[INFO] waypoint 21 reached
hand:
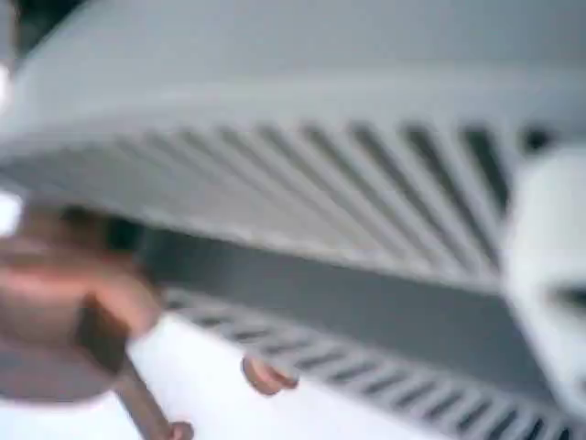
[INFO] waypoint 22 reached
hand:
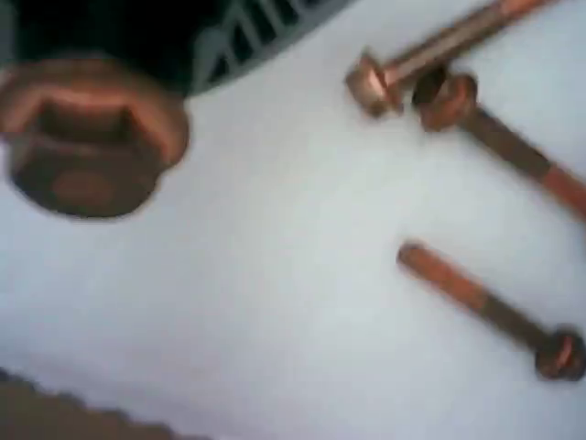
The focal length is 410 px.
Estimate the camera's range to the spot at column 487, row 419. 21.9 cm
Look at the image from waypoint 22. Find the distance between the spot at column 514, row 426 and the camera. 21.6 cm
